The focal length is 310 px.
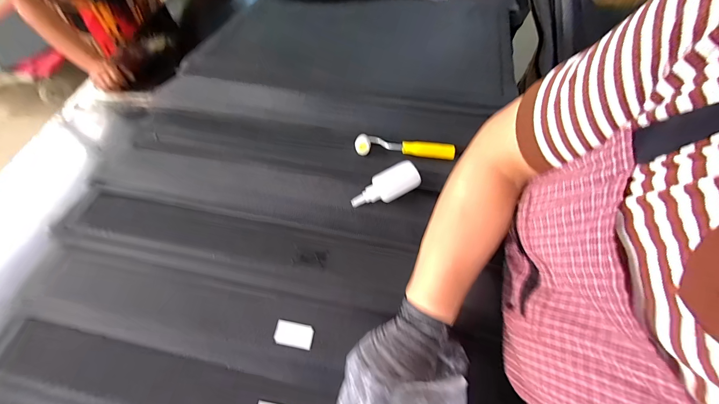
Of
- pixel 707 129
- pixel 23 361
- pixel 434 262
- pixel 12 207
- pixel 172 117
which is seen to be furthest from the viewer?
pixel 12 207

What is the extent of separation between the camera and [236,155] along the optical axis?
1.941 feet

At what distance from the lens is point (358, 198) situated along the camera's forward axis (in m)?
0.523

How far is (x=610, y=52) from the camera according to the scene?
0.239m

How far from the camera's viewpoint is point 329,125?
2.159 feet

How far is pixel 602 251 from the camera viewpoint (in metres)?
0.227

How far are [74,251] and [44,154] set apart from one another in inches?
18.92

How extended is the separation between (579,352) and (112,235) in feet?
2.142

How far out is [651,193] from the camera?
0.202 m

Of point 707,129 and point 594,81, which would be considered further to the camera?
point 594,81

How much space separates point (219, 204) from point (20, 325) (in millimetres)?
332

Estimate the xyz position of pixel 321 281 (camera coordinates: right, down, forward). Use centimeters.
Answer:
(-5.7, 11.8, 46.5)

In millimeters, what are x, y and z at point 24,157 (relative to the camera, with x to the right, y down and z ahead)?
(-849, -113, 791)

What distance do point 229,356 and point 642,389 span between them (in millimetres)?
440

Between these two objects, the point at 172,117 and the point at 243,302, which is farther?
the point at 172,117

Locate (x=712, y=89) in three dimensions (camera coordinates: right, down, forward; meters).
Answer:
(0.198, -0.063, 0.175)

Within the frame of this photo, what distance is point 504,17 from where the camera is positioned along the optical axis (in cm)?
79.8

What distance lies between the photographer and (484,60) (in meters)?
0.726

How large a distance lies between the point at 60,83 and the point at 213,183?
2236mm

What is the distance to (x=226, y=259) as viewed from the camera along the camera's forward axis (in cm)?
49.7

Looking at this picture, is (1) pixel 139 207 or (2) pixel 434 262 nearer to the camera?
(2) pixel 434 262

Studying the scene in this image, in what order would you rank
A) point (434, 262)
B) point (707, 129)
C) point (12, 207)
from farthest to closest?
point (12, 207), point (434, 262), point (707, 129)

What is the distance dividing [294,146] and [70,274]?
0.422 meters
